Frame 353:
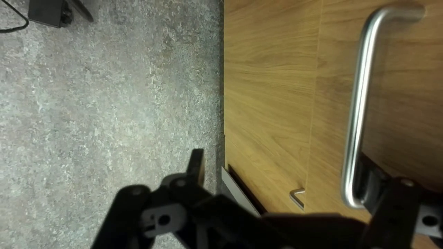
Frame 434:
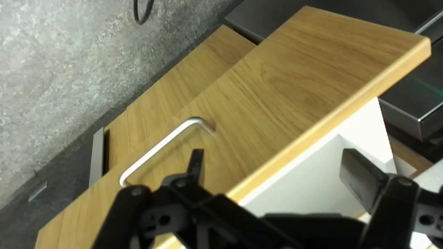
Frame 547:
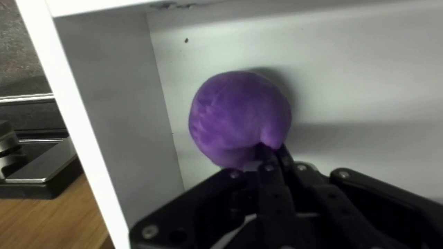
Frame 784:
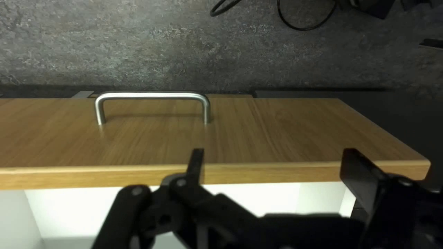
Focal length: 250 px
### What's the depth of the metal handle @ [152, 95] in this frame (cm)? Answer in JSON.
{"result_cm": 23.6}

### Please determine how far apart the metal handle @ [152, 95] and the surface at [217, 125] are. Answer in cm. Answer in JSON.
{"result_cm": 6.8}

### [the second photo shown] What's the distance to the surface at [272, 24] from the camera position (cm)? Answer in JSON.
{"result_cm": 63.0}

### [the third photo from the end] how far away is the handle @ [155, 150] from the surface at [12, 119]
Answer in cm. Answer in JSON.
{"result_cm": 93.7}

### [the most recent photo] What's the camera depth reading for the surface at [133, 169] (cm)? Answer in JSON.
{"result_cm": 18.2}

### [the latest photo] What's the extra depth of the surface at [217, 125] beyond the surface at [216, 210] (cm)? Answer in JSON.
{"result_cm": 15.6}

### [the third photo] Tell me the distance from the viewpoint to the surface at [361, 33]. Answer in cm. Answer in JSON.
{"result_cm": 17.4}

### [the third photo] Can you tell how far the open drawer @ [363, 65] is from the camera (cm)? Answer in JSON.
{"result_cm": 18.2}

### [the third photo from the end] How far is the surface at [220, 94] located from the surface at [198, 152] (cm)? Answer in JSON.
{"result_cm": 15.0}

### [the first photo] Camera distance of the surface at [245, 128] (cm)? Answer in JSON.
{"result_cm": 65.5}

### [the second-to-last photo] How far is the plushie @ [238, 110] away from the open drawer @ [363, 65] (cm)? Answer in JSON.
{"result_cm": 10.4}

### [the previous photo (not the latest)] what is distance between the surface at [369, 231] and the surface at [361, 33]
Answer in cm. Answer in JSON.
{"result_cm": 14.5}

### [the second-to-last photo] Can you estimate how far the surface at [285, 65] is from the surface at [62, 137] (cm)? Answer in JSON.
{"result_cm": 33.8}

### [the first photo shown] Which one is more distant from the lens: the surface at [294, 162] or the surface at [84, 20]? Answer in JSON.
{"result": "surface at [84, 20]"}

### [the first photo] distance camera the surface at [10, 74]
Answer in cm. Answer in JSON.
{"result_cm": 71.6}

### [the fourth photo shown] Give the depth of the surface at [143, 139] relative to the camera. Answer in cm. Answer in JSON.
{"result_cm": 21.8}

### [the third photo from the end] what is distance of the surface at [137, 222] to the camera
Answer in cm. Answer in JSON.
{"result_cm": 9.1}

